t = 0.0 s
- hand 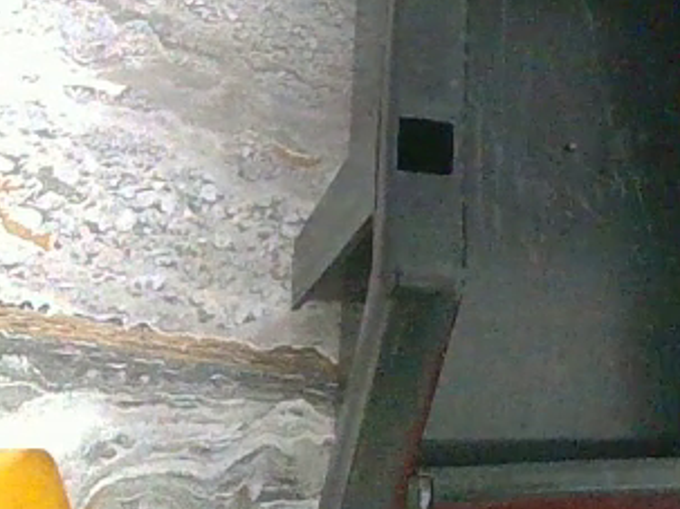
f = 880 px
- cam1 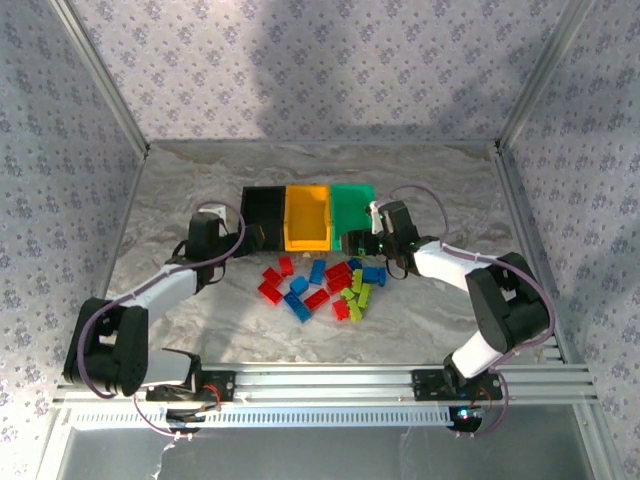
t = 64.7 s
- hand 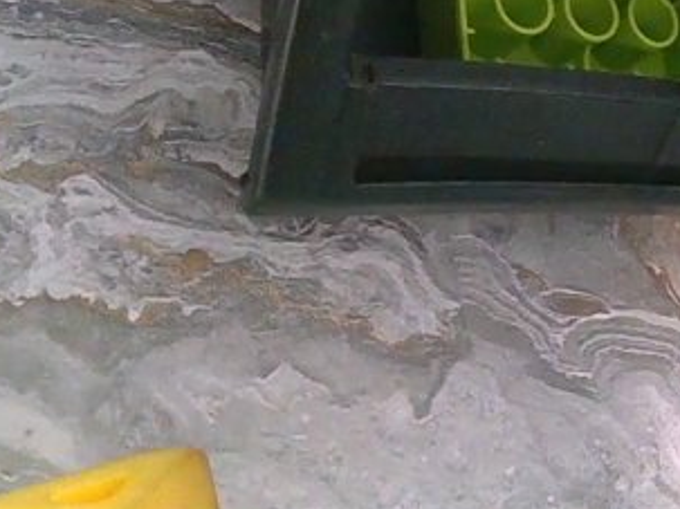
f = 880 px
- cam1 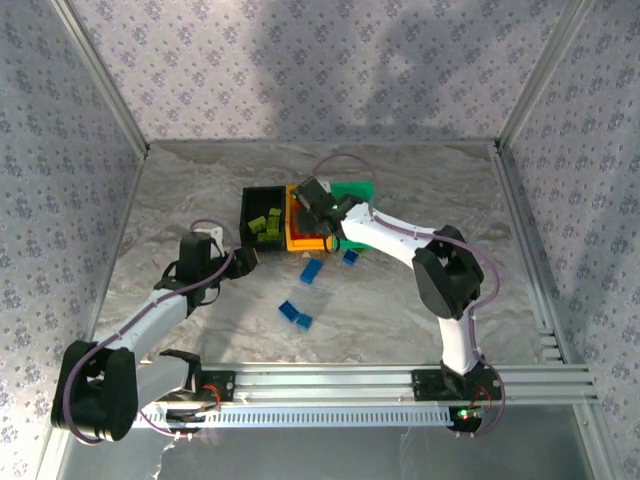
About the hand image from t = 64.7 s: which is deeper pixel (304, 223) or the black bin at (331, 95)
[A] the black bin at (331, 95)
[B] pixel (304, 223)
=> [B] pixel (304, 223)
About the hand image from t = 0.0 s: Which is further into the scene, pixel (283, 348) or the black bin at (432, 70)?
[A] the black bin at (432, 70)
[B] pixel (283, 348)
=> [B] pixel (283, 348)
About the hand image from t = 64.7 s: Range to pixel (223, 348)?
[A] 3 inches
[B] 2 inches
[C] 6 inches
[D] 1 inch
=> [C] 6 inches
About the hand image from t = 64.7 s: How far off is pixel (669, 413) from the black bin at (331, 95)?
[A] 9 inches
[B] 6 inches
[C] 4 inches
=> [C] 4 inches
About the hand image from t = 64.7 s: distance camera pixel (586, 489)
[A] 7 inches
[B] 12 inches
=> [A] 7 inches
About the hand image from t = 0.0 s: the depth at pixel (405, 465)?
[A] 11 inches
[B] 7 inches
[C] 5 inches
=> [C] 5 inches
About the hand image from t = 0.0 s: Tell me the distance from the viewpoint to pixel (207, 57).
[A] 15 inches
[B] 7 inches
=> [B] 7 inches
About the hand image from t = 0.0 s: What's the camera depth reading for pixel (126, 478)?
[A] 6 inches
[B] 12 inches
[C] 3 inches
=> [A] 6 inches
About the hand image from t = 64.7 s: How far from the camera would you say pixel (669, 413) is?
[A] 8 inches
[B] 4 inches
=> [A] 8 inches
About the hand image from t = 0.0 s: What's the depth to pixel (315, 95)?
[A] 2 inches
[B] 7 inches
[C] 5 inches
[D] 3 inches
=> [B] 7 inches
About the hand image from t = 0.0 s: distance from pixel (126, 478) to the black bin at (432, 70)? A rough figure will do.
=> 4 inches
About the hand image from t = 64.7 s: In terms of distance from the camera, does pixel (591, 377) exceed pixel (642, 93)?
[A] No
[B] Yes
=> [B] Yes
